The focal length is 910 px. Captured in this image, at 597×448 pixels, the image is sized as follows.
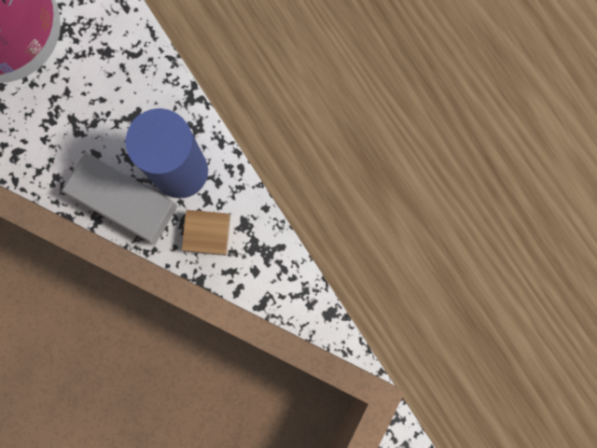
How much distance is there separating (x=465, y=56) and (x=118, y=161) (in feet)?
2.856

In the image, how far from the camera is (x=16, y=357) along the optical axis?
48.0 cm

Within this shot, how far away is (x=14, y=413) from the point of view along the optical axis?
47.6 cm

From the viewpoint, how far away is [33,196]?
0.493 meters

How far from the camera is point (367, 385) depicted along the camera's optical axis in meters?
0.408

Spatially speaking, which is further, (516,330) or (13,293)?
(516,330)

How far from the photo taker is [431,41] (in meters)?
1.276

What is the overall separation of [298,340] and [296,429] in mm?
86

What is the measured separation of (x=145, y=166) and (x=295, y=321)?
0.416 ft

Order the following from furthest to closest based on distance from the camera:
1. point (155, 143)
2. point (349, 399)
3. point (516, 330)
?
point (516, 330) → point (349, 399) → point (155, 143)

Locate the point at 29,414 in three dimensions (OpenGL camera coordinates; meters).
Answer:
(-0.142, -0.100, -0.476)

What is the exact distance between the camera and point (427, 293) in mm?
1235

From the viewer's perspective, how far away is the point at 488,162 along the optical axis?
1256 millimetres

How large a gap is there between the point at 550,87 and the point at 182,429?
0.944 m

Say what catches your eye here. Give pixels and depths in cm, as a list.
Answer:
- cylinder (167, 152): 41.4 cm

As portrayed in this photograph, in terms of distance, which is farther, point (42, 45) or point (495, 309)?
point (495, 309)

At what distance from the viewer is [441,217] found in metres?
1.247

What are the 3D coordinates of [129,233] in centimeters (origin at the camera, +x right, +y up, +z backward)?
(-9.2, -0.5, -49.1)
